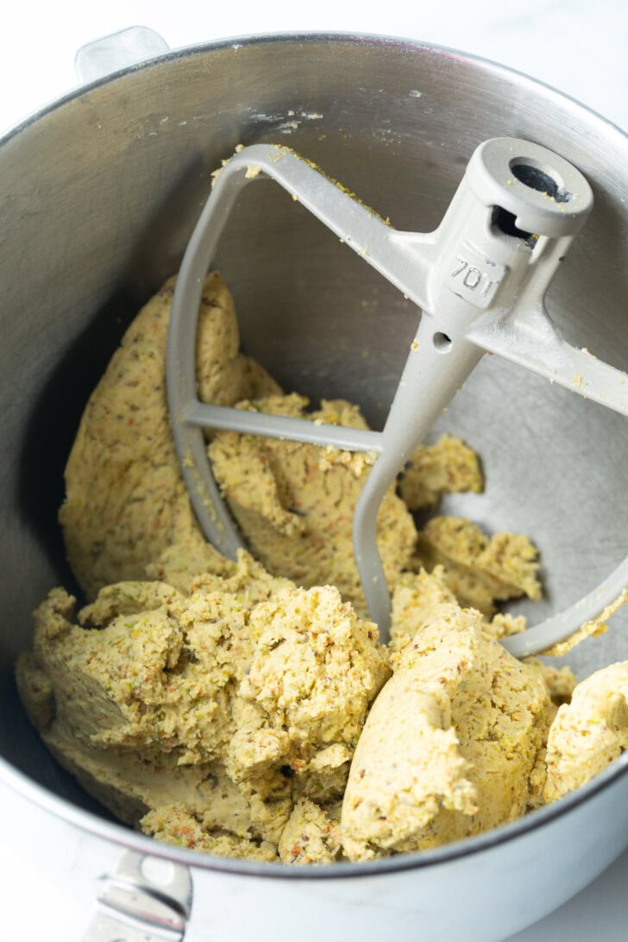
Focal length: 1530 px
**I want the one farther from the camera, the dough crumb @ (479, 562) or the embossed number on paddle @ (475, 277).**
The dough crumb

